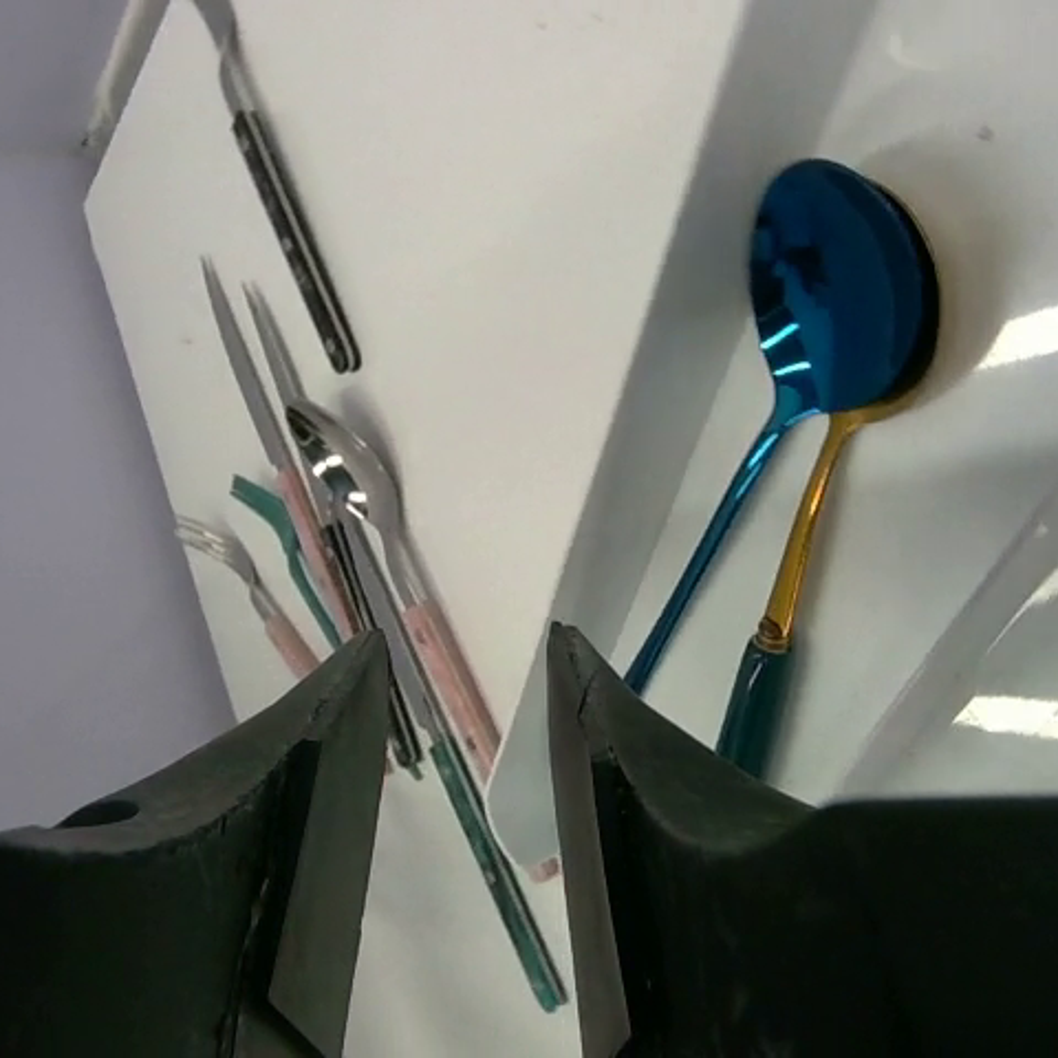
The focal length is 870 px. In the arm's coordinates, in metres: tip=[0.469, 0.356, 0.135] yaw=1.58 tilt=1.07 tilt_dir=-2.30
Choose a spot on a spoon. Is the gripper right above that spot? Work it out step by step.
Spoon: pixel (825, 314)
Where the gripper would land: (776, 561)
Offset right in the image ≈ 0.020 m
Offset up in the image ≈ 0.055 m
Image right, in the arm's axes = (cos(yaw), sin(yaw)) = (cos(1.58), sin(1.58)) = (-0.009, 1.000)
Image up, in the arm's axes = (-sin(yaw), cos(yaw)) = (-1.000, -0.009)
Move = offset right · image right + offset up · image up = 0.020 · (-0.009, 1.000) + 0.055 · (-1.000, -0.009) = (-0.055, 0.020) m
Target = tip + move = (0.469, 0.356) + (-0.055, 0.020) = (0.414, 0.376) m
Length of the move = √((-0.055)² + 0.020²) = 0.059 m
Lined up (within 0.02 m)? 0.059 ≥ 0.02, so no
